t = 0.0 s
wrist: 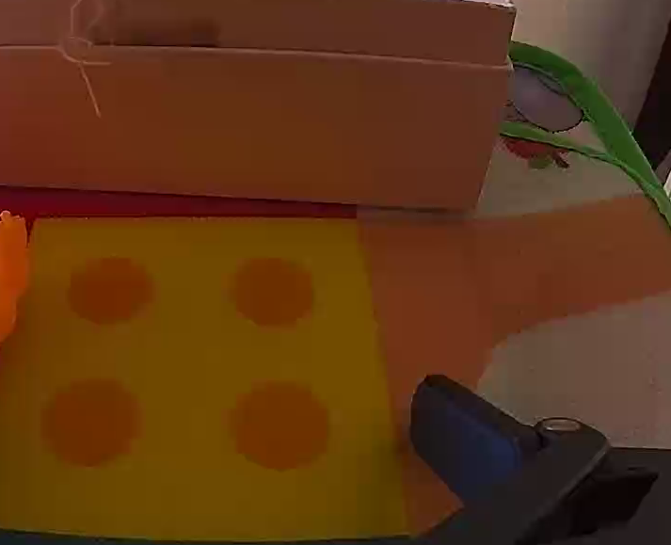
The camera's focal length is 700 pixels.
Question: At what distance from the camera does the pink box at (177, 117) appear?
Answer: About 182 millimeters from the camera.

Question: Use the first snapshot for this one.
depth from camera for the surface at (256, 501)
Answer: The camera is 142 millimeters from the surface at (256, 501).

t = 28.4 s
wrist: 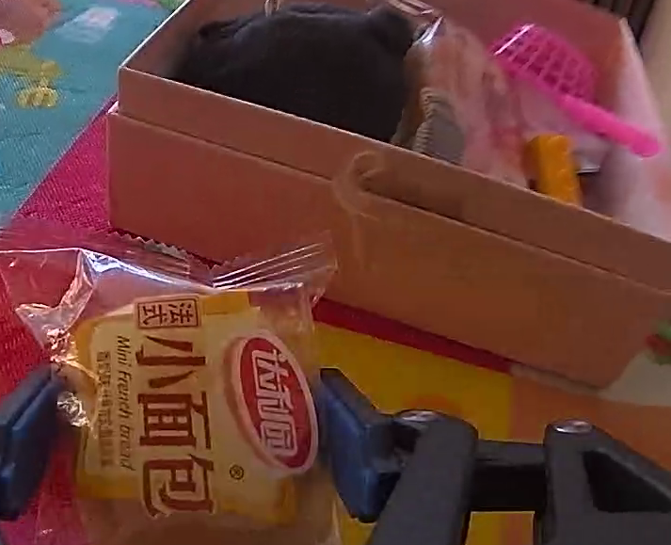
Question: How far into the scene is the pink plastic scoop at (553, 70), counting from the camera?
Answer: Close to 312 millimeters.

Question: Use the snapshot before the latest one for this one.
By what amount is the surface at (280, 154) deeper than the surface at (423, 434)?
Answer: The surface at (280, 154) is 60 millimeters farther back.

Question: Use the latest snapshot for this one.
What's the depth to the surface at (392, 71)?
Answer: Maybe 256 millimeters.

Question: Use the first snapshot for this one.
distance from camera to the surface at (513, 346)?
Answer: Roughly 179 millimeters from the viewpoint.

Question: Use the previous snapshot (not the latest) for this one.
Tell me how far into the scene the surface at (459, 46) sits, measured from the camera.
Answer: Close to 175 millimeters.

